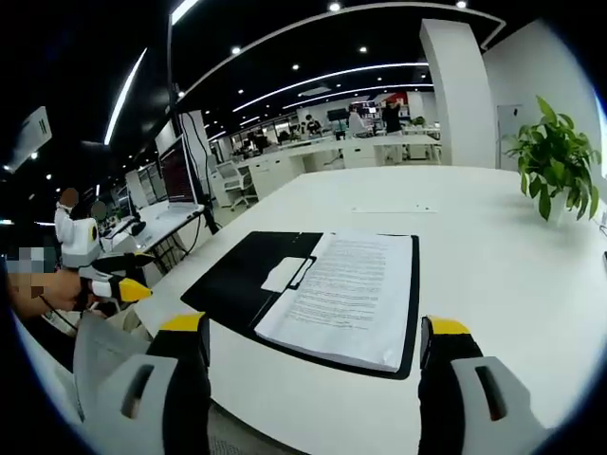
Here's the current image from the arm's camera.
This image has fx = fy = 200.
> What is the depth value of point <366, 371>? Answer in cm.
19.4
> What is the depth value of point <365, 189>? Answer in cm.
75.6
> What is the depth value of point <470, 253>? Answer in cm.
30.9
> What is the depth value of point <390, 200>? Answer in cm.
61.3
